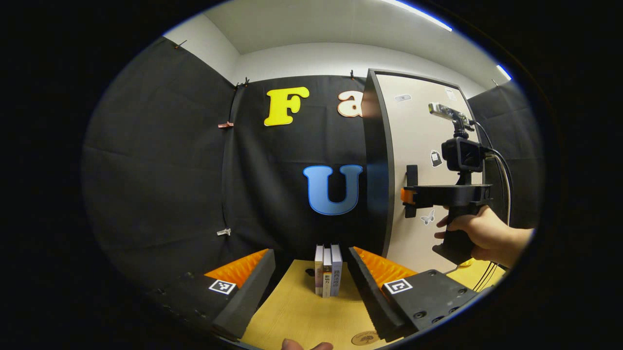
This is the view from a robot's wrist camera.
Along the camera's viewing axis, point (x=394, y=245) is 14 in out.
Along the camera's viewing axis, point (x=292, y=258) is 34 in out.
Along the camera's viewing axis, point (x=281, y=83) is 35 in out.
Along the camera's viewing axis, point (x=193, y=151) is 23 in out.
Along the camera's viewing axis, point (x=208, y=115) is 26 in out.
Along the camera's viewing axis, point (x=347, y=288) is 21 in out.
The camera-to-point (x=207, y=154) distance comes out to 27 in.
